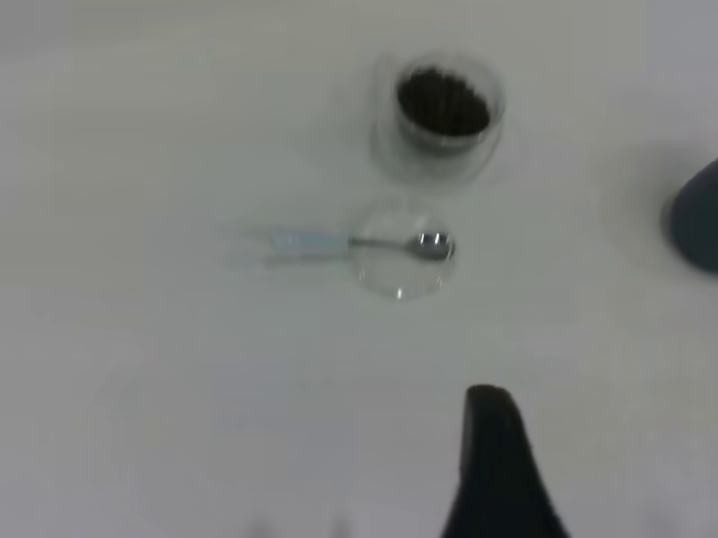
Let me know the depth of point 167,141. A rough figure will do. 57 cm
Guess how far point 194,389 is from the lens. A rough figure will do. 49 cm
dist the spoon @ 360,242 to point 56,306? A rough figure will do. 23 cm
Camera-to-spoon @ 360,242 range? A rough figure will do. 55 cm
Give me the direct distance from point 268,432 to point 500,280. A rough figure will do. 22 cm
what is distance of point 500,280 to the camera
A rough figure will do. 55 cm
How far off is point 56,306 from whoever took this picture? A rough figure will do. 50 cm
how far between point 194,389 and point 490,100
A rough figure will do. 31 cm
